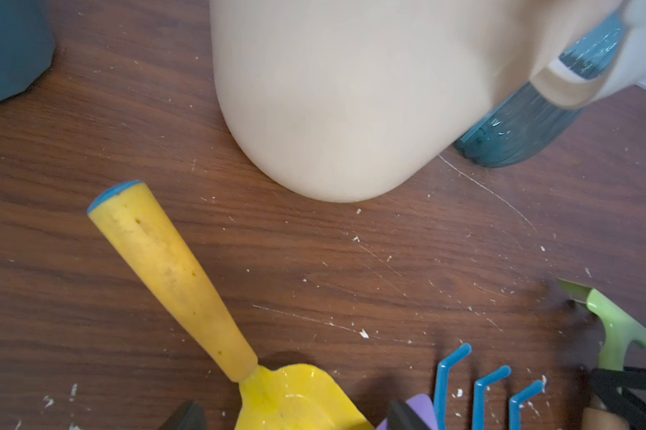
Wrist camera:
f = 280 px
- hand-cam up/down offset from the gripper axis to the yellow scoop at pixel (294, 422): 6.5 cm down.
- the yellow scoop at pixel (294, 422) side-to-side offset from the gripper axis: 0.1 cm right.
- the yellow scoop at pixel (294, 422) forward distance from tips along the gripper's axis: 3.6 cm.
